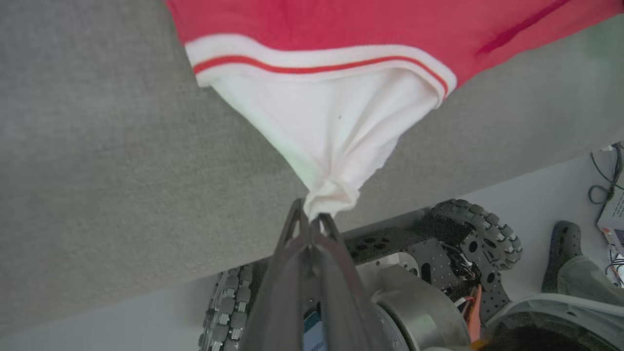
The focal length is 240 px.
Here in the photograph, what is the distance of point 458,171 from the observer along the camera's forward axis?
0.191m

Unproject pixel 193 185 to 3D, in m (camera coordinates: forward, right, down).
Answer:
(0.143, -0.071, 0.010)

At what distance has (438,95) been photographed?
149 millimetres

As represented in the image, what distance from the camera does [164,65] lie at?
4.81 inches

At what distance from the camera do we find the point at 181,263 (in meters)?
0.156

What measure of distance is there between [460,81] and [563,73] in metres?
0.123

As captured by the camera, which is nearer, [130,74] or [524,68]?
[130,74]

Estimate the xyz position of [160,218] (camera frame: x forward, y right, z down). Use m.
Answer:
(0.144, -0.093, 0.029)

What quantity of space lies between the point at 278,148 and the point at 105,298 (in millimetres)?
152

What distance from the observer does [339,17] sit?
12.8 centimetres

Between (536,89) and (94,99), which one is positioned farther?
(536,89)

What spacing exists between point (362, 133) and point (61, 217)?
177 mm

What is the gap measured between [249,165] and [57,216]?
113 mm

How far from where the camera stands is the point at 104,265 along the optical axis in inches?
5.63

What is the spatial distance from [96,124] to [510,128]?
0.289 m

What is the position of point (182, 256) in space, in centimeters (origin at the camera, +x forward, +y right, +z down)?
(15.4, -8.5, 5.7)

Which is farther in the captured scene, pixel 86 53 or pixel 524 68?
pixel 524 68

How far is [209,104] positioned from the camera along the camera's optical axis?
13.3 cm

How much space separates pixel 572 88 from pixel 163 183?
33.8 cm

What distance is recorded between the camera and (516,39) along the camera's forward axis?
0.162m

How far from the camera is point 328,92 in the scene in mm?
131
